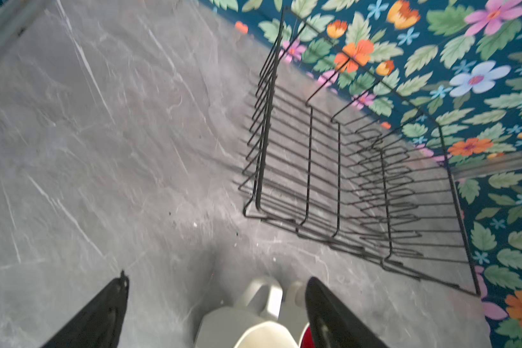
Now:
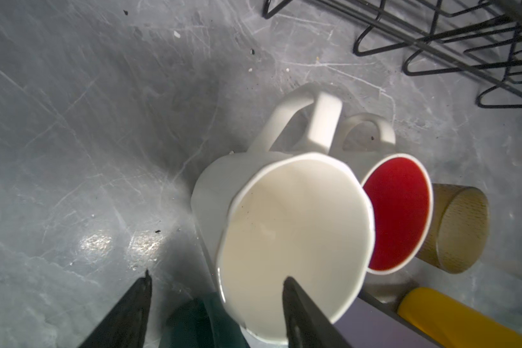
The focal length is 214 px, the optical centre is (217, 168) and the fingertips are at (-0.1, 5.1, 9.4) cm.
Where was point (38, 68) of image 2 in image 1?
[116, 244]
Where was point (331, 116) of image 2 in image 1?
[277, 299]
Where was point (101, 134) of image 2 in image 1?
[141, 288]
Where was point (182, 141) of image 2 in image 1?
[191, 293]
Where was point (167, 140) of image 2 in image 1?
[182, 292]
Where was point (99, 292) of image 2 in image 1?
out of view
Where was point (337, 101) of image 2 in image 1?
[280, 289]
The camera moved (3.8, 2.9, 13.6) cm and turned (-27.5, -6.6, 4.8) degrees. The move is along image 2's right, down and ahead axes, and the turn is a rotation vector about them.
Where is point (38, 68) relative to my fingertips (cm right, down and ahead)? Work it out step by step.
Match in image 1: (116, 244)
Lens distortion: small
With the camera's turn undone = (116, 244) rotated by (27.5, 6.6, -4.8) degrees = (151, 144)
Shift in x = 151 - 38 = 113 px
Pixels from centre = 151 - 217 = -66 px
Depth = (focal length * move right - pixels from centre * move ahead) / shift = (214 * 3.8 - (-66) * 13.6) / 113 = (813.2 - (-897.6)) / 113 = 1710.8 / 113 = 15.1 cm
Right of the camera: about -12.6 cm
Down from the camera: about -6.6 cm
From the fingertips = (right, down, depth) - fingertips = (-12.6, -6.6, 15.1) - (-0.1, 5.1, 9.4) = (-12.5, -11.7, 5.7) cm
Would the fingertips close on that exact spot? no
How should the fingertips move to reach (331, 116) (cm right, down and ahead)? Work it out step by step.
Match in image 1: (277, 299)
Lens distortion: small, but non-square pixels can throw off triangulation
Depth: about 10.6 cm
Right of the camera: about 5.7 cm
Down from the camera: about -2.4 cm
From the fingertips = (right, down, depth) - fingertips = (5.7, -2.4, 10.6) - (-0.1, 5.1, 9.4) = (5.8, -7.5, 1.2) cm
Would the fingertips close on that exact spot? no
